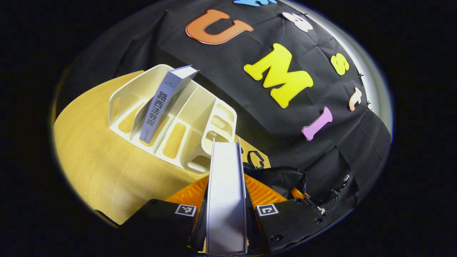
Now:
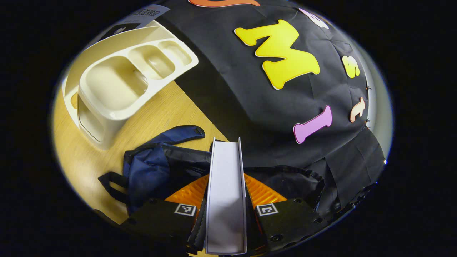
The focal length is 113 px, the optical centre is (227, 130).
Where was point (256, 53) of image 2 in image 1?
[264, 85]
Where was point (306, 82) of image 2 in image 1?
[304, 94]
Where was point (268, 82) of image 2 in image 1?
[277, 105]
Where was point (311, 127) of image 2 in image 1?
[316, 126]
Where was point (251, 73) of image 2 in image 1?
[264, 102]
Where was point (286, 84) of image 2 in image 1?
[290, 102]
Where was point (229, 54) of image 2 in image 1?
[246, 91]
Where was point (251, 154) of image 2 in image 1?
[276, 154]
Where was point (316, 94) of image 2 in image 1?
[314, 101]
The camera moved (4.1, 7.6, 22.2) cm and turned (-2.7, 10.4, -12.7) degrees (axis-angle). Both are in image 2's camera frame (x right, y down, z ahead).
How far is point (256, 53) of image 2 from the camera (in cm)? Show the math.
Same point in image 1: (264, 85)
Lens distortion: too large to triangulate
Depth ~ 31.1 cm
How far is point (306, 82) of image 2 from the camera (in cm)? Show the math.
Same point in image 1: (304, 94)
Lens distortion: too large to triangulate
Depth ~ 35.2 cm
